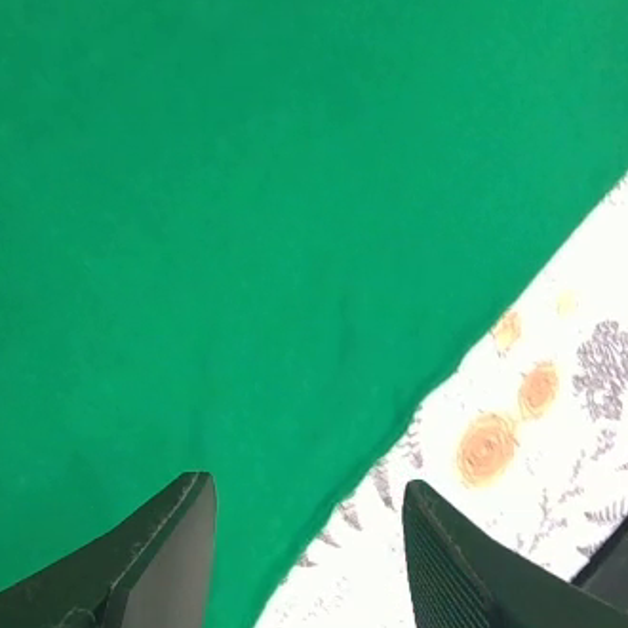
**To grab the green cloth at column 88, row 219, do I steer left or right?
a. right b. left**
b. left

**The green cloth — how far ahead of the fingertips along the approach axis?
a. 112 mm b. 51 mm**
a. 112 mm

